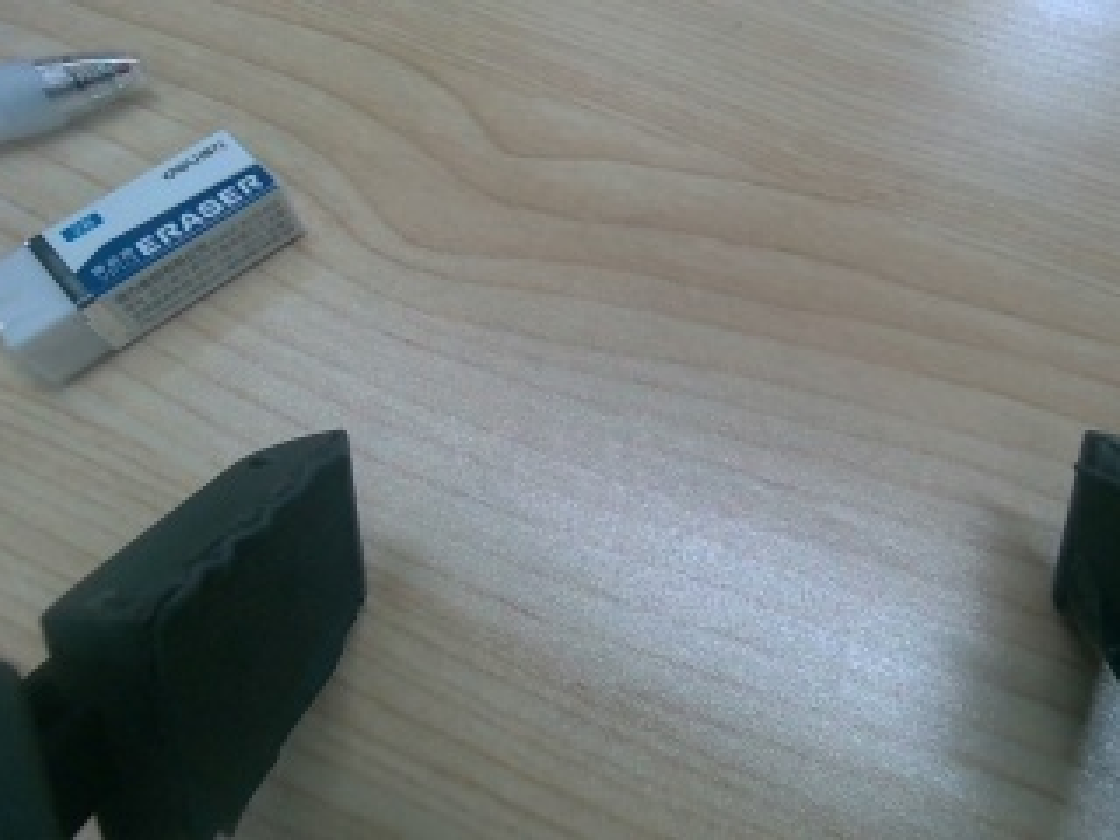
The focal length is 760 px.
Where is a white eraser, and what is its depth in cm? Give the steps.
Position in the image: (176, 232)
Edge pixels: (4, 338), (268, 173)
Size in the image = sqrt((268 - 4)**2 + (338 - 173)**2) = 311 px
True size ~ 4.3 cm
Distance from the camera = focal length * true size / size in the image = 760 * 4.3 / 311 = 10.5 cm
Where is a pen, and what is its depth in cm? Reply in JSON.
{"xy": [22, 96], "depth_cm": 13.1}
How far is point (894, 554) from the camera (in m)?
0.102
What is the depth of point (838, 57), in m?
0.145
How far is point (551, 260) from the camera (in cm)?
12.4
